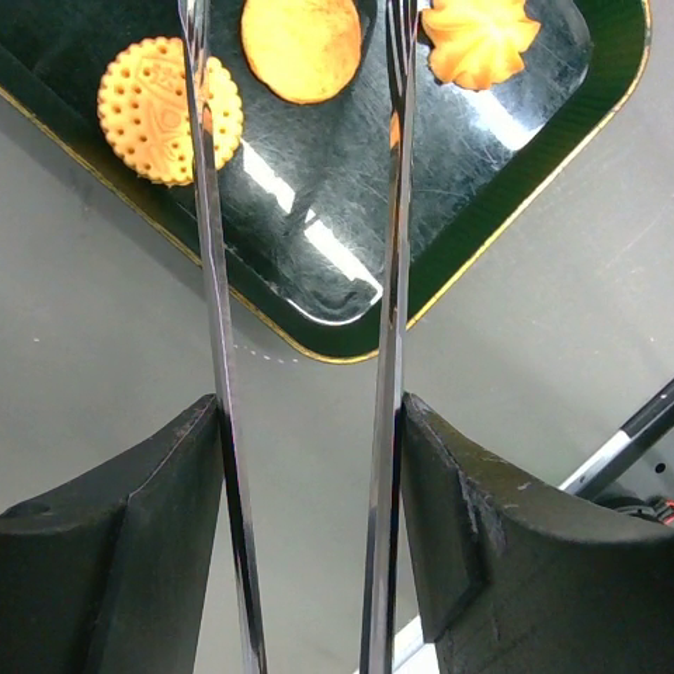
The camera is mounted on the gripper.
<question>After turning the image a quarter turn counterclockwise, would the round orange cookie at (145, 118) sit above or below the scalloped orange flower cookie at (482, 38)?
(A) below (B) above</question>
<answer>A</answer>
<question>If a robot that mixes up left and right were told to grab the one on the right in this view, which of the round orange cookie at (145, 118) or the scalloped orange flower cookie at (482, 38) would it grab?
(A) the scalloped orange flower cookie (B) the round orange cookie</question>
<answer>B</answer>
